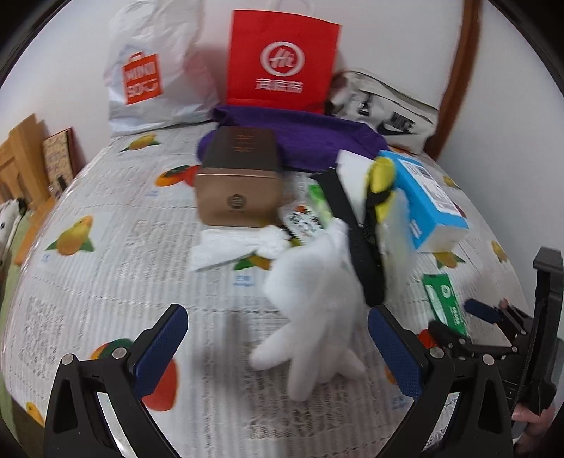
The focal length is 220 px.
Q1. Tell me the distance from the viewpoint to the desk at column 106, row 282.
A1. ~15.3 centimeters.

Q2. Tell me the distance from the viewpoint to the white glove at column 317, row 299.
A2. ~13.3 centimeters.

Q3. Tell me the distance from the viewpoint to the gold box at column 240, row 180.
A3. ~18.0 centimeters.

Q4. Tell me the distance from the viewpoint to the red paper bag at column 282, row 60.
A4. ~33.0 centimeters.

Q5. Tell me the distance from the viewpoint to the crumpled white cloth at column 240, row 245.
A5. ~19.6 centimeters.

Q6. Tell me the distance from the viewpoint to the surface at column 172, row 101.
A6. ~31.3 centimeters.

